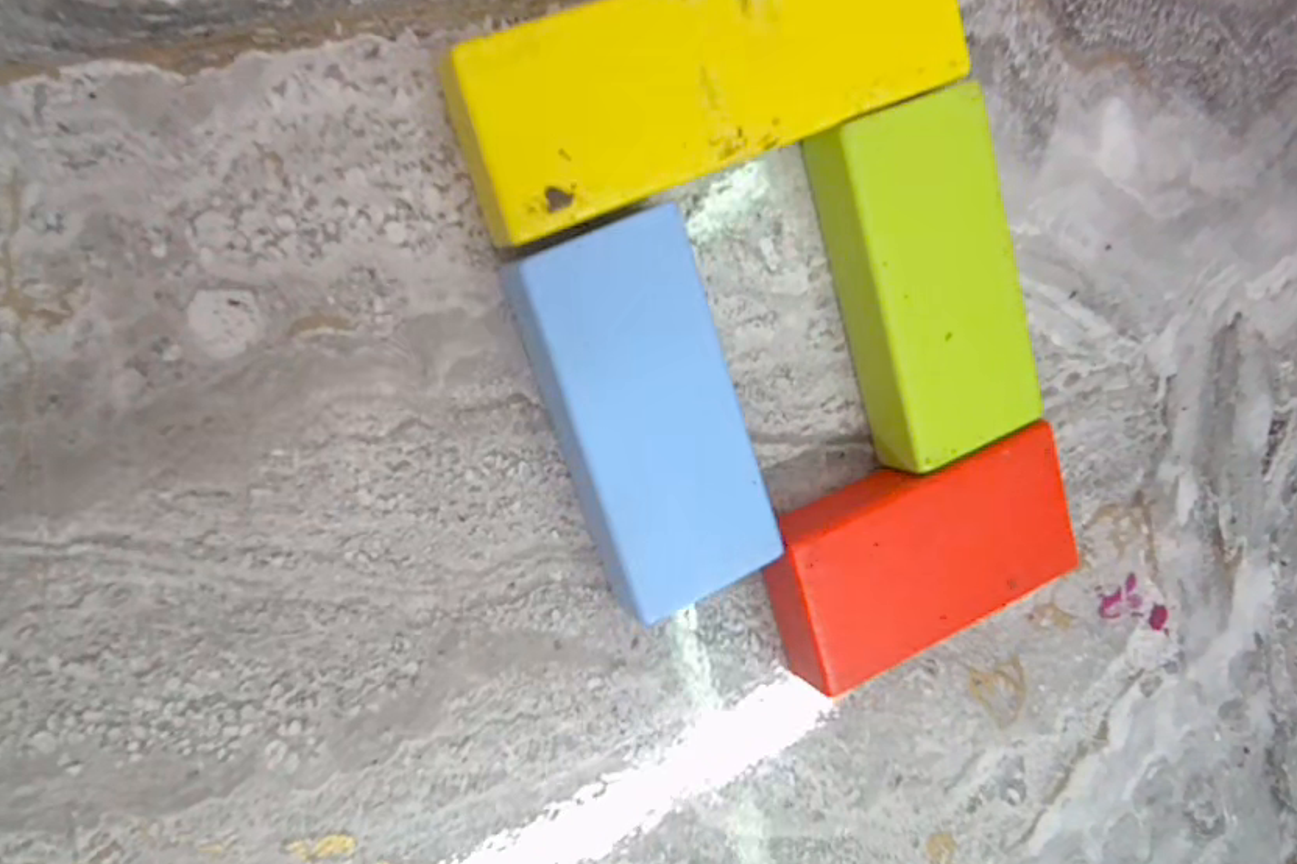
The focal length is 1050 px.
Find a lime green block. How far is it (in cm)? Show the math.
Position in the image: (911, 209)
Edges: (889, 108), (966, 452)
Size in pixels = √((966 - 889)² + (452 - 108)²) = 353 px
Actual size ≈ 6.0 cm
Depth = focal length × actual size / size in pixels = 1050 × 6.0 / 353 = 17.8 cm
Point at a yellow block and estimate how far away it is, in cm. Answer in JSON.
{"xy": [671, 78], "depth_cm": 16.7}
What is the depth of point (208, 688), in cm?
16.6
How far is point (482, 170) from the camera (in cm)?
16.1
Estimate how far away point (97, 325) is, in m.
0.155
